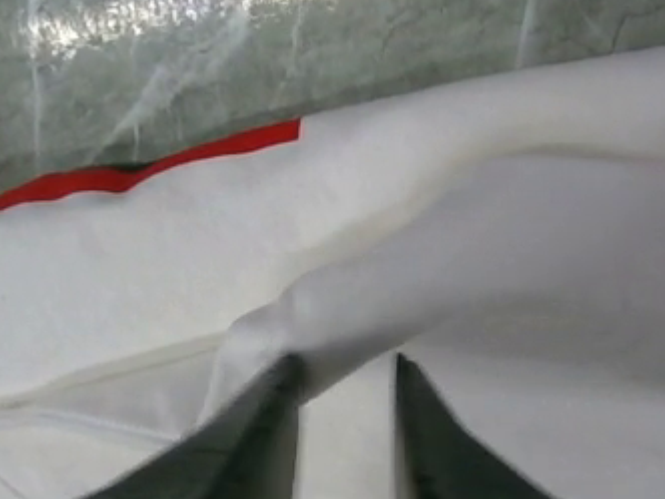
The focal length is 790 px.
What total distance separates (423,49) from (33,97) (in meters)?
0.092

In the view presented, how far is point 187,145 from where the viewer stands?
181 millimetres

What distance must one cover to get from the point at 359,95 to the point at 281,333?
0.172 feet

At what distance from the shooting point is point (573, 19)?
0.151 m

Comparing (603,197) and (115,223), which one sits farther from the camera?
(115,223)

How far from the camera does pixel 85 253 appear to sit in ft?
0.555

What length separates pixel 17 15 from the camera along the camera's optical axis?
0.596ft

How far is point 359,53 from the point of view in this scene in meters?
0.164

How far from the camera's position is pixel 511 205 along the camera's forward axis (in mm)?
142

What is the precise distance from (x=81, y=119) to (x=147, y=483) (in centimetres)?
11.8

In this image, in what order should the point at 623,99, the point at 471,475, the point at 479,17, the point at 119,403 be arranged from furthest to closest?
the point at 119,403, the point at 479,17, the point at 623,99, the point at 471,475

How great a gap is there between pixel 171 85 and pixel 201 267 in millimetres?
43

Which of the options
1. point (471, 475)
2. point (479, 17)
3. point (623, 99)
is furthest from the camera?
point (479, 17)

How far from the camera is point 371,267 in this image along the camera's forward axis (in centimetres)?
15.3

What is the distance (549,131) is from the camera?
0.460ft

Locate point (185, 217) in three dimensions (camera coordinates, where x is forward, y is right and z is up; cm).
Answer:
(16.3, -3.0, 0.6)

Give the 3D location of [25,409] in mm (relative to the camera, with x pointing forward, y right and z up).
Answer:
(189, -73, -38)

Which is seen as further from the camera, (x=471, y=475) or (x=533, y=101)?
(x=533, y=101)

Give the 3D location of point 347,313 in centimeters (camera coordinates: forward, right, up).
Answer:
(15.4, 0.3, -1.3)

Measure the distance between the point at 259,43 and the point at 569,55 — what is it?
64mm

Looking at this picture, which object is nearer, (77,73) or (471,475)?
(471,475)

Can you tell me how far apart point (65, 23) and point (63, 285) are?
5.8cm

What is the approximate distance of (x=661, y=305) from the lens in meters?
0.144
